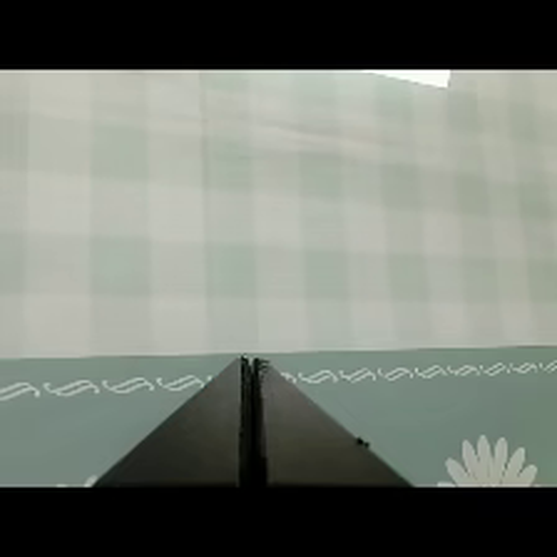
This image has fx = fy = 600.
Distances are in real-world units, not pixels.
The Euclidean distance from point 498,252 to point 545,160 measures 11.9 centimetres.
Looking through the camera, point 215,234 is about 42.1 centimetres away.
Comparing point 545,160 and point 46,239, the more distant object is point 545,160.
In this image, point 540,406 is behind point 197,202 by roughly 10.1 centimetres.
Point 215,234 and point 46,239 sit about 11.3 centimetres from each other.
